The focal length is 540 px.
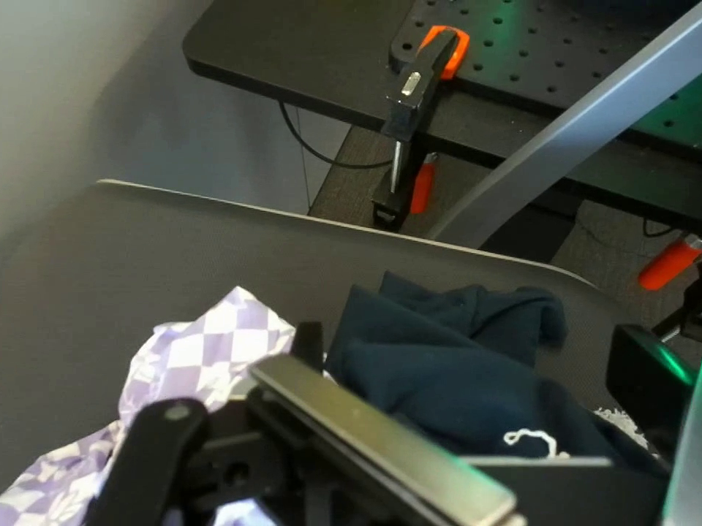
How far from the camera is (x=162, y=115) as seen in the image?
620mm

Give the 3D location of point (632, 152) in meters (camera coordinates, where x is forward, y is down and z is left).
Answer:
(0.338, -0.071, -0.179)

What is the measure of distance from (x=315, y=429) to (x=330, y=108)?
309 mm

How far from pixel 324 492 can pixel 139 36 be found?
56.7 cm

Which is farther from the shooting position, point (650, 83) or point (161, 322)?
point (161, 322)

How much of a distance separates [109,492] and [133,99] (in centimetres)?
55.8

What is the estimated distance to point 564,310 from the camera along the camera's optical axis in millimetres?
322

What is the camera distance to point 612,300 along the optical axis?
32.7 cm

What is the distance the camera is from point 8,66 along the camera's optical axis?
422 millimetres

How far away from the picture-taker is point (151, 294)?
34.0 centimetres

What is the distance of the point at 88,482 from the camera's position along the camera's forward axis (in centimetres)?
25.7

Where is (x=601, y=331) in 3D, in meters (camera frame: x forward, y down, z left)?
(0.315, 0.041, -0.149)

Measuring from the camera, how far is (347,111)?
14.37 inches

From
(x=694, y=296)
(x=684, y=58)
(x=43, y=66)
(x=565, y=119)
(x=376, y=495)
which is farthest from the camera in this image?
(x=43, y=66)

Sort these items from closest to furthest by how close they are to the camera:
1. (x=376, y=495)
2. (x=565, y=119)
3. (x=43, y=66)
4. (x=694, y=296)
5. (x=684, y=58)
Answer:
(x=376, y=495)
(x=684, y=58)
(x=565, y=119)
(x=694, y=296)
(x=43, y=66)

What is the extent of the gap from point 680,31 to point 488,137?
0.436ft

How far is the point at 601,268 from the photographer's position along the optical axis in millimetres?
1142

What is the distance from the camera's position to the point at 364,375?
223 mm

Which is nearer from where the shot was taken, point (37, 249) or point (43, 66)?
point (37, 249)

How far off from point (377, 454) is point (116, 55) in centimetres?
54.9

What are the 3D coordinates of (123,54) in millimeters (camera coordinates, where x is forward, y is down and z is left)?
(535, -205, 222)

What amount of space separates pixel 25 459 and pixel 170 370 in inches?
4.62

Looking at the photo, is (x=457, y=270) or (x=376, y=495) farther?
(x=457, y=270)
